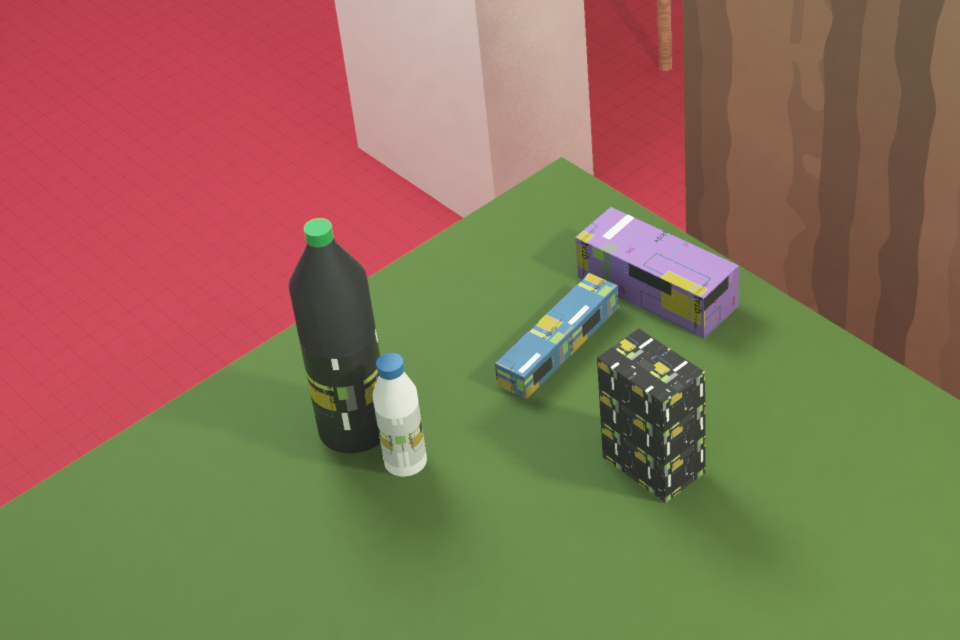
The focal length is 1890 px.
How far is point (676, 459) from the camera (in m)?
2.094
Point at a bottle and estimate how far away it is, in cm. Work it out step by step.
Pixel: (336, 340)
Edge pixels: (300, 341), (375, 329)
Apparent span = sqrt((375 - 300)^2 + (341 - 329)^2) = 76 px
Actual span ≈ 8.5 cm
Distance = focal length * actual span / apparent span = 1890 * 8.5 / 76 = 211.4 cm
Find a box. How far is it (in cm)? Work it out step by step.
Pixel: (652, 414)
Edge pixels: (650, 336), (652, 493)
Apparent span = sqrt((652 - 650)^2 + (493 - 336)^2) = 157 px
Actual span ≈ 18.3 cm
Distance = focal length * actual span / apparent span = 1890 * 18.3 / 157 = 220.3 cm
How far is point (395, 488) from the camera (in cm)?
217.6
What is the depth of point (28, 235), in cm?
380.2
